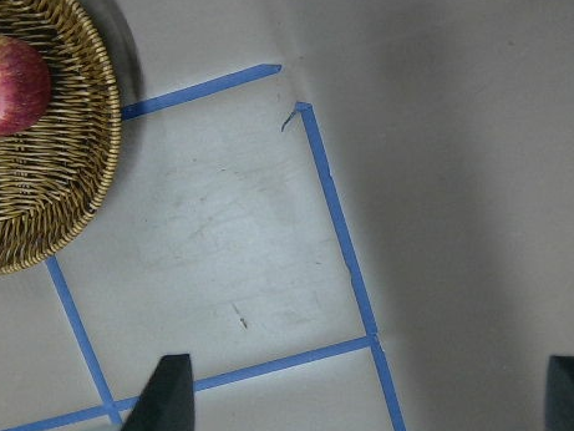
What's the camera depth reading for the point at x=112, y=305?
[a] 23.1 cm
[b] 50.8 cm
[b]
What depth does the camera see the point at x=409, y=128 at?
[a] 162.1 cm
[b] 309.9 cm
[c] 84.8 cm
[d] 44.3 cm
[d]
Along the viewing direction, how far away is the point at x=117, y=28?
[a] 43.8 cm
[b] 62.0 cm
[a]
If I'm looking through this camera, how far away is the point at x=396, y=16?
[a] 41.8 cm
[b] 84.5 cm
[a]
Where along the depth axis is the point at x=426, y=80, counting from the camera?
[a] 62.0 cm
[b] 43.1 cm
[b]
Give an estimate of the distance between the point at x=356, y=168 and the point at x=112, y=305.
[a] 5.5 cm
[b] 11.4 cm
[c] 23.8 cm
[d] 2.6 cm
[c]
Guess how far the point at x=323, y=310 is from the lens.
[a] 13.8 cm
[b] 49.5 cm
[c] 93.5 cm
[d] 26.2 cm
[b]
Could you estimate how far the point at x=356, y=168 is from the camera?
[a] 45.6 cm
[b] 6.2 cm
[c] 23.5 cm
[d] 12.1 cm
[a]
